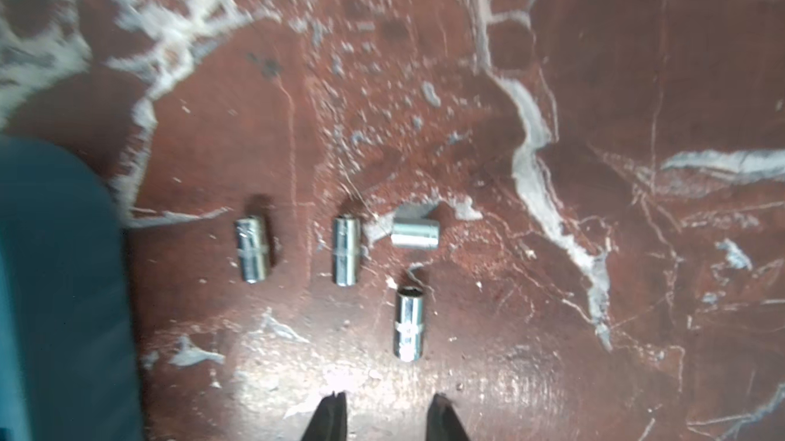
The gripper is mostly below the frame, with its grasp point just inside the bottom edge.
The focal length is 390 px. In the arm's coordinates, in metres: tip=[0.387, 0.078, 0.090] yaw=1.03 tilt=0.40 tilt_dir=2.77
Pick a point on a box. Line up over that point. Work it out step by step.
Box: at (42, 271)
Going straight down, the gripper lands at: (396, 312)
Error right in the image ≈ -0.111 m
Error up in the image ≈ 0.023 m
Image right, in the arm's axes = (cos(yaw), sin(yaw)) = (cos(1.03), sin(1.03)) = (0.515, 0.857)
Image up, in the arm's axes = (-sin(yaw), cos(yaw)) = (-0.857, 0.515)
Move = error right × image right + error up × image up = -0.111 × (0.515, 0.857) + 0.023 × (-0.857, 0.515) = (-0.077, -0.083) m
Target = tip + move = (0.387, 0.078) + (-0.077, -0.083) = (0.310, -0.005) m
Length of the move = √((-0.077)² + (-0.083)²) = 0.113 m
Already lined up (within 0.02 m)? 0.113 ≥ 0.02, so no
